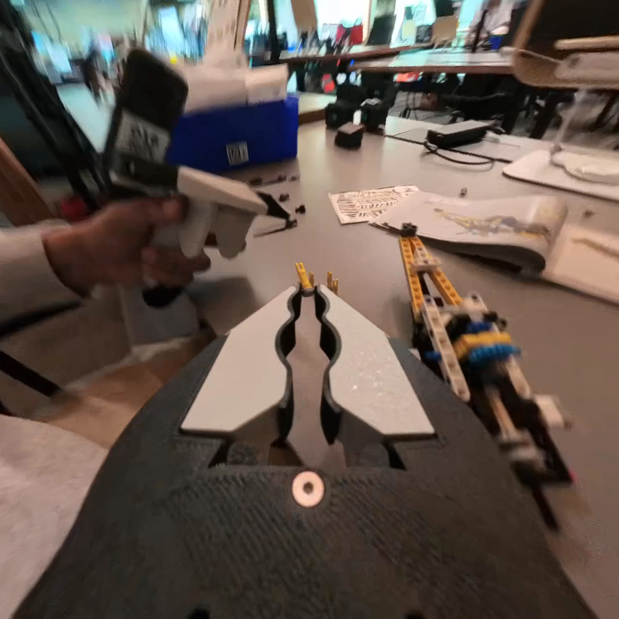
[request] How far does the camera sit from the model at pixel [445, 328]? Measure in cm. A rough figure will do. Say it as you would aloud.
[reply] seventeen centimetres
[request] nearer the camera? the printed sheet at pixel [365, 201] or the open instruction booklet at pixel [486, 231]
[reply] the open instruction booklet
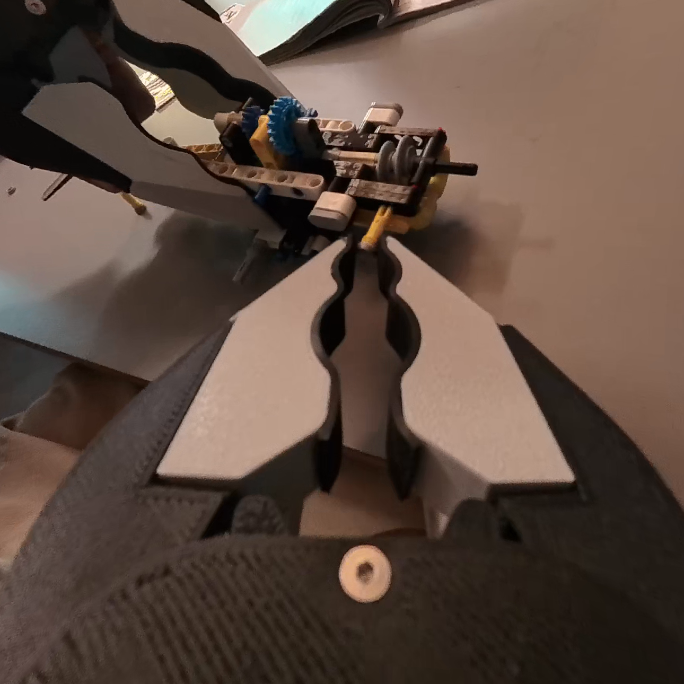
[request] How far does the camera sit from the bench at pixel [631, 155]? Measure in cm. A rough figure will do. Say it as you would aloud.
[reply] fifteen centimetres
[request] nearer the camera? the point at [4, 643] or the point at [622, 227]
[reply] the point at [4, 643]
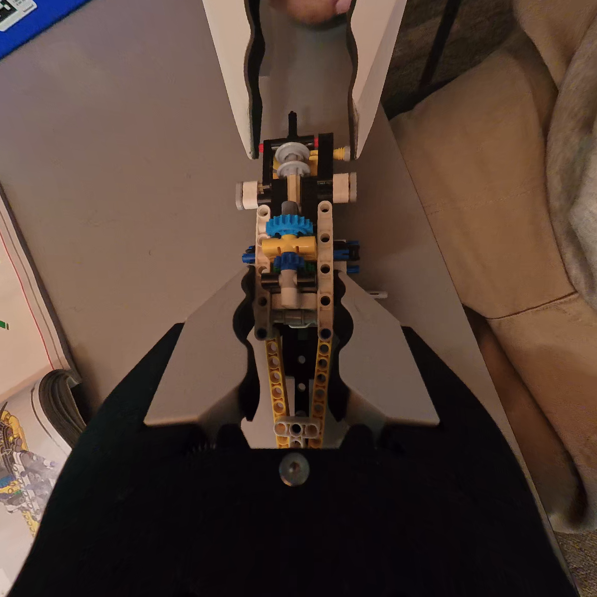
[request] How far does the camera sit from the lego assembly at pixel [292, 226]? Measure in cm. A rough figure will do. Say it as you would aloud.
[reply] eleven centimetres
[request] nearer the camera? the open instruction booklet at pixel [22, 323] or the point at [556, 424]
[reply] the point at [556, 424]
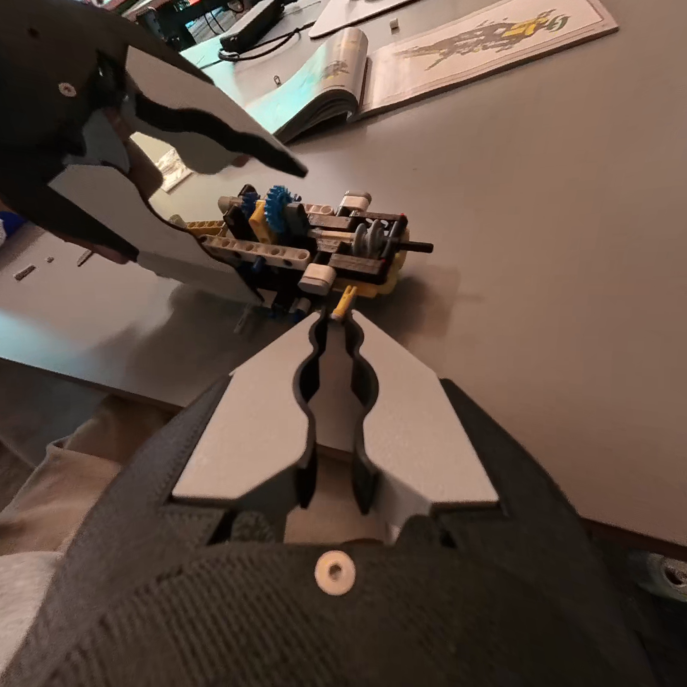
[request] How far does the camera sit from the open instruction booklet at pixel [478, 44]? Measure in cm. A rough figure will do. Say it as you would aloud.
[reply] twenty-nine centimetres
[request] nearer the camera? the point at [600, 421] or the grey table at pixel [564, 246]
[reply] the point at [600, 421]
